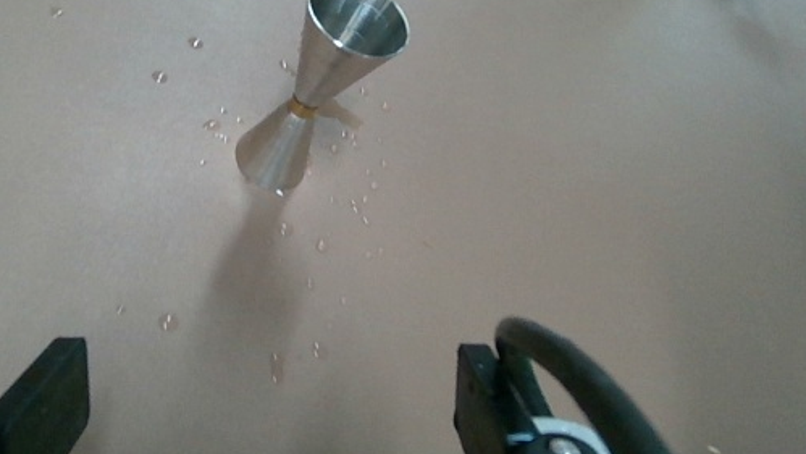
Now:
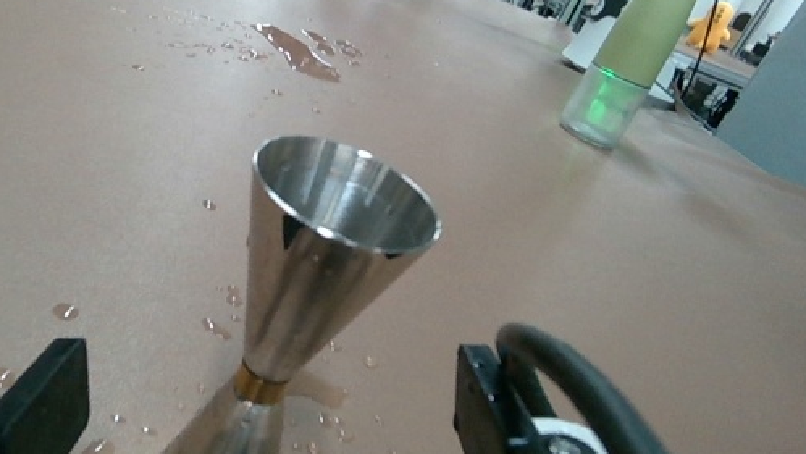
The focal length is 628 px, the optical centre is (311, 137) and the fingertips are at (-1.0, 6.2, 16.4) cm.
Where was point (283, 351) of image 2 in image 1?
[314, 93]
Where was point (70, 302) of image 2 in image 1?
[197, 37]
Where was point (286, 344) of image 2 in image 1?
[316, 90]
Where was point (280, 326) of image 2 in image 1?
[312, 81]
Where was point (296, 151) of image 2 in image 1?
out of view
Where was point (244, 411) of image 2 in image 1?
[291, 119]
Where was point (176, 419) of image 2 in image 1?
[255, 117]
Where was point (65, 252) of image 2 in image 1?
[195, 2]
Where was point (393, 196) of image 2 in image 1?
[390, 18]
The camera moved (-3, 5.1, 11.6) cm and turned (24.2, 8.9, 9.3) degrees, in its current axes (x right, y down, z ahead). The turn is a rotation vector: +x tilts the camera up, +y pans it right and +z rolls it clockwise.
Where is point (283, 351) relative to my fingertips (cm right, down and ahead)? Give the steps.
In image 1: (314, 93)
Lens distortion: small
With the camera's turn undone = (314, 93) rotated by (-24.2, -8.9, -9.3) degrees = (227, 377)
Shift in x = 227 − 283 = -56 px
Pixels from centre = 227 − 311 = -84 px
Depth = (focal length × move right − pixels from centre × move ahead) ÷ shift = (628 × (-3) − (-84) × 11.6) ÷ (-56) = (-1884 − (-974.4)) ÷ (-56) = -909.6 ÷ (-56) = 16.2 cm
Right of the camera = (x − centre x) × depth ÷ focal length = (283 − 311) × 16.2 ÷ 628 = -0.7 cm
Down from the camera = (y − centre y) × depth ÷ focal length = (351 − 137) × 16.2 ÷ 628 = 5.5 cm
Offset = (right, down, depth) − fingertips = (-0.7, 5.5, 16.2) − (-1.0, 6.2, 16.4) = (0.3, -0.7, -0.2) cm
Between the fingers? yes
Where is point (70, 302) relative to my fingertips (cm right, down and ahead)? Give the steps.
In image 1: (197, 37)
Lens distortion: small
With the camera's turn undone = (197, 37) rotated by (-24.2, -8.9, -9.3) degrees = (93, 338)
Shift in y = 338 − 302 = 36 px
Pixels from centre = 338 − 137 = 201 px
Depth = (focal length × move down − pixels from centre × move ahead) ÷ shift = (628 × 5.1 − 201 × 11.6) ÷ 36 = (3202.8 − 2331.6) ÷ 36 = 871.2 ÷ 36 = 24.2 cm
Right of the camera = (x − centre x) × depth ÷ focal length = (70 − 311) × 24.2 ÷ 628 = -9.3 cm
Down from the camera = (y − centre y) × depth ÷ focal length = (302 − 137) × 24.2 ÷ 628 = 6.4 cm
Offset = (right, down, depth) − fingertips = (-9.3, 6.4, 24.2) − (-1.0, 6.2, 16.4) = (-8.3, 0.2, 7.8) cm
Between the fingers? no
